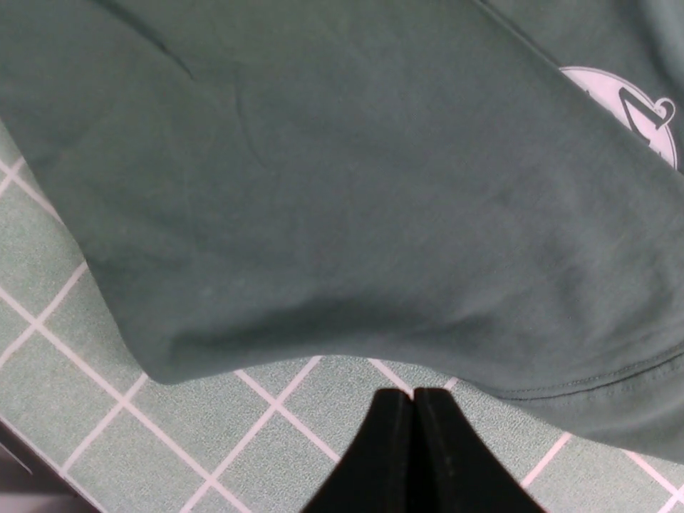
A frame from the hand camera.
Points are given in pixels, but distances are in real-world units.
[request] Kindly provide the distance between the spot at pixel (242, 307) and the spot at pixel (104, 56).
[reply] About 0.120m.
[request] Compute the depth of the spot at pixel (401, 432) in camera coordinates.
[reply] About 0.095m.
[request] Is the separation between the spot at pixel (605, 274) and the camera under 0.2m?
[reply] Nope.
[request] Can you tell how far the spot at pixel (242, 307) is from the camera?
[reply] About 0.271m.
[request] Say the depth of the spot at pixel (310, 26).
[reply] About 0.271m.
